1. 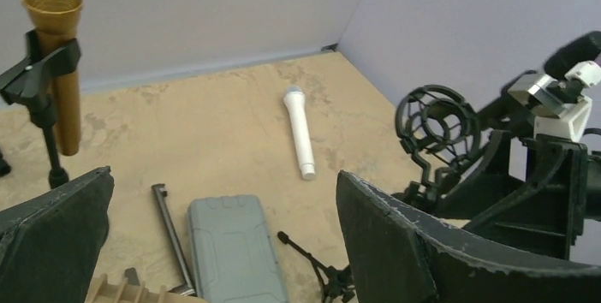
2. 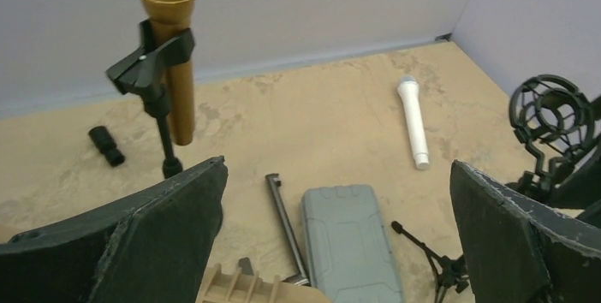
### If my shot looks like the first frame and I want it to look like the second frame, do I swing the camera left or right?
left

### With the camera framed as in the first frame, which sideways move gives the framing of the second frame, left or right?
left

